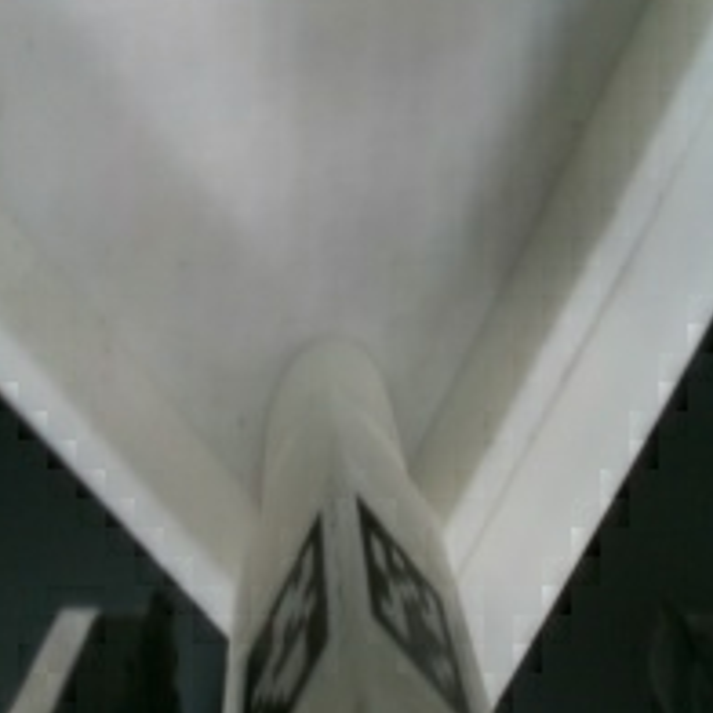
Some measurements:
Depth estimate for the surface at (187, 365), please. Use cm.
13.9 cm
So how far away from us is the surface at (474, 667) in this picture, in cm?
9.4 cm
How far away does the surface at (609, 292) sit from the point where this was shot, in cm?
11.8 cm
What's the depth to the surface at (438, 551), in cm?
11.4 cm
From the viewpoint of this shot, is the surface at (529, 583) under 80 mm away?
No
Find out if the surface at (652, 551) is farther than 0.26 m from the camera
No
